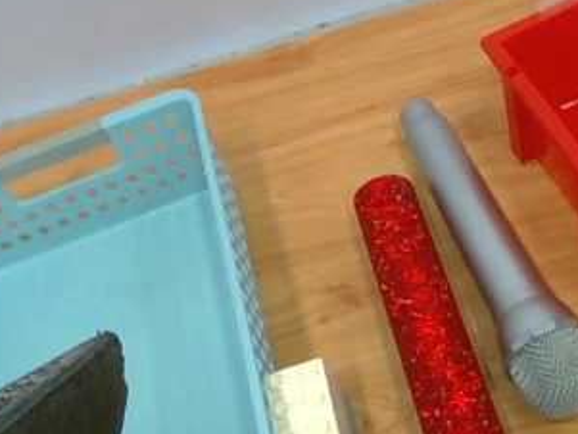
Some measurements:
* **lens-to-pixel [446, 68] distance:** 0.589 metres
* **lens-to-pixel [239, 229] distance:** 0.523 metres
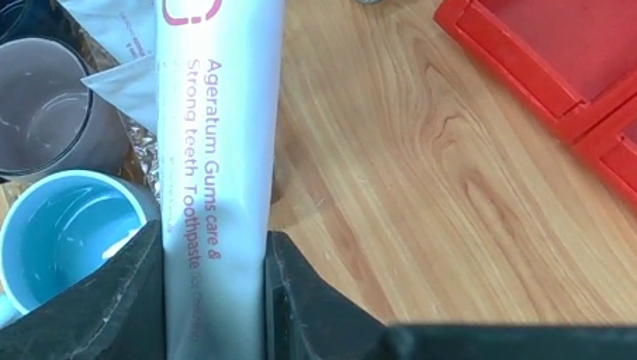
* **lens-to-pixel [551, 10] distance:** 0.438 metres
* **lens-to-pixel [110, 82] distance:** 0.253 metres
